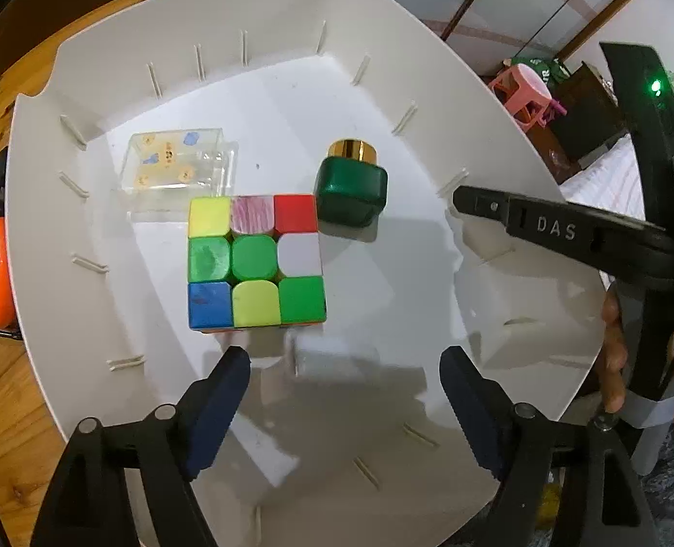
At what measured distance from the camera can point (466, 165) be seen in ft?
0.567

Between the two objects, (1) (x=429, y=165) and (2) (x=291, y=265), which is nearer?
(2) (x=291, y=265)

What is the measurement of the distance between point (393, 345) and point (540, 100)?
158.4 cm

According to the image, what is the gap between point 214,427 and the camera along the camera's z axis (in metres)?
0.077

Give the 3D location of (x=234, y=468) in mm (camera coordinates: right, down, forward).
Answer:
(-59, 111, 136)

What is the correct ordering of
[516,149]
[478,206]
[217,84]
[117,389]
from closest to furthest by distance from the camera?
[117,389]
[516,149]
[478,206]
[217,84]

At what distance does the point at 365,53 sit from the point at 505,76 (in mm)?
1586

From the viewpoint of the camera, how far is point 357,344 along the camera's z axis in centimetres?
17.1

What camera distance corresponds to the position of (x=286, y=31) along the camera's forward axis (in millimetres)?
181

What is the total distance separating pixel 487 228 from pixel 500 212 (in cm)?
3.7

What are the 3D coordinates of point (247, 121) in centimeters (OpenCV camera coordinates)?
(-6.3, -10.7, 18.4)

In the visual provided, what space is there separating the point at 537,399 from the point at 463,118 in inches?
6.58

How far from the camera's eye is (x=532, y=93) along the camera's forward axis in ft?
3.334

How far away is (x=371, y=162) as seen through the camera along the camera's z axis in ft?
0.533

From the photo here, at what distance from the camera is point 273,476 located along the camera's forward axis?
14.1 cm

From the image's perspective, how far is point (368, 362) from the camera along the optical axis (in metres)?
0.170

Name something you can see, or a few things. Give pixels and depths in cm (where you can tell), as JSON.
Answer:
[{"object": "green bottle", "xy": [352, 187], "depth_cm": 14.8}, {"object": "blurred grey block", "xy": [337, 361], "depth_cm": 16.6}, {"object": "clear box", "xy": [179, 174]}, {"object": "white bin", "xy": [113, 288], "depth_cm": 14.0}, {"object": "colour cube", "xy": [256, 264], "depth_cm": 11.2}]

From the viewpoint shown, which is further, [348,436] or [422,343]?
[422,343]
